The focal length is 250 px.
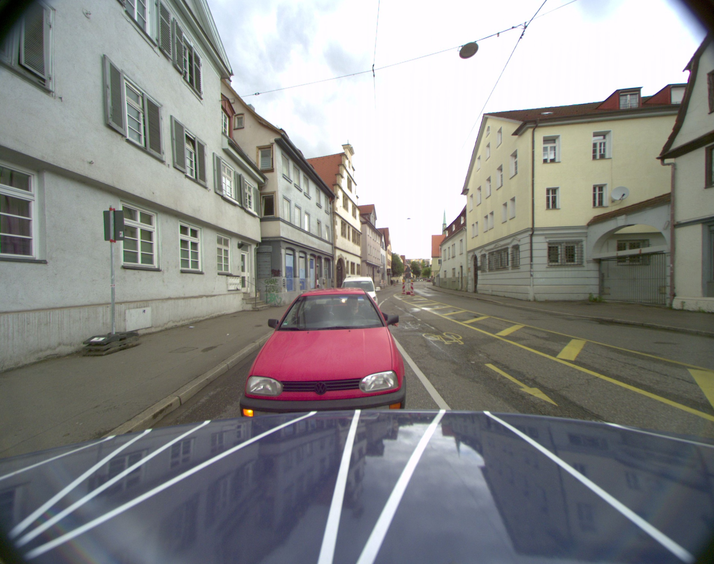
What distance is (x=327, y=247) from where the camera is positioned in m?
22.3

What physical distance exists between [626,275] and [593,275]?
1971 mm

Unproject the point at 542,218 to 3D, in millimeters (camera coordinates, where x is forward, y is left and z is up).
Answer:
(15269, -11236, 4038)

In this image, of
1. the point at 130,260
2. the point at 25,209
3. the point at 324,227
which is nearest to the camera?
the point at 25,209

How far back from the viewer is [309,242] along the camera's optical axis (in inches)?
719

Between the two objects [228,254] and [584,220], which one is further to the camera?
[584,220]

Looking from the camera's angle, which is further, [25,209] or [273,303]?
[273,303]

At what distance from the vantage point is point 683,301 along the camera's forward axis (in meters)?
10.2

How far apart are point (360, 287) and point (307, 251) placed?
6.53 meters

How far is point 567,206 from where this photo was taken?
15065 mm

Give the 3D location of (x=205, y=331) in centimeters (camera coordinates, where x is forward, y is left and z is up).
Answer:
(797, 487, -149)

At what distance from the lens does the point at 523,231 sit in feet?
52.9

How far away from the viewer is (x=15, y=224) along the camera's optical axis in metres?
4.53

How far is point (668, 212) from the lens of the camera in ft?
35.5

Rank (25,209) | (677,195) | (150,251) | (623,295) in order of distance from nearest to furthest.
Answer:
(25,209)
(150,251)
(677,195)
(623,295)

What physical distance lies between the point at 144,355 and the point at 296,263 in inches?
438

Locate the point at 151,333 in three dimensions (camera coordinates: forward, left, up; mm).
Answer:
(6814, 5626, -1311)

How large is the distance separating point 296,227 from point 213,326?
9320 millimetres

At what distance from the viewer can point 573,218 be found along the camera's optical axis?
49.4 ft

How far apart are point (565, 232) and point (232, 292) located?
18.9 m

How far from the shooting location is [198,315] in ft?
28.9

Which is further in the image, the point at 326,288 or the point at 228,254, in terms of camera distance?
the point at 326,288

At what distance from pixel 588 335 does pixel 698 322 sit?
4.91 m
